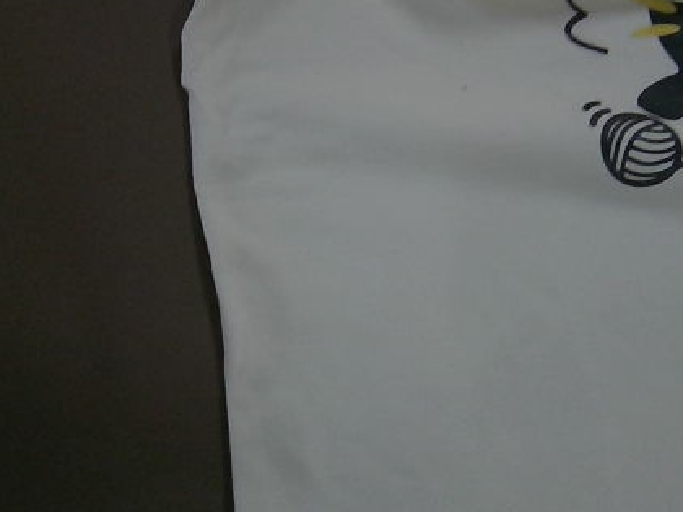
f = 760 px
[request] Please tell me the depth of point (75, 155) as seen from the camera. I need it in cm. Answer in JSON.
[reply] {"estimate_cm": 27.7}
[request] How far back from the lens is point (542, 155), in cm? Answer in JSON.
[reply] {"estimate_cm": 29.2}
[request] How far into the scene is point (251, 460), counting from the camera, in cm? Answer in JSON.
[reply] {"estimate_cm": 26.1}
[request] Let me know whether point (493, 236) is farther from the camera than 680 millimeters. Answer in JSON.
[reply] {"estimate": false}
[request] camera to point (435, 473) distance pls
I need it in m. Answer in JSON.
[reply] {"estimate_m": 0.265}
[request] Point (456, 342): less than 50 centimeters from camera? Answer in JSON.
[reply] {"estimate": true}
